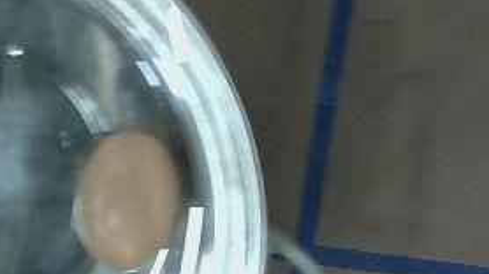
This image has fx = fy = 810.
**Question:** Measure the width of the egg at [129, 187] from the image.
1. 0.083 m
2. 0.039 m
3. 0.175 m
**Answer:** 2

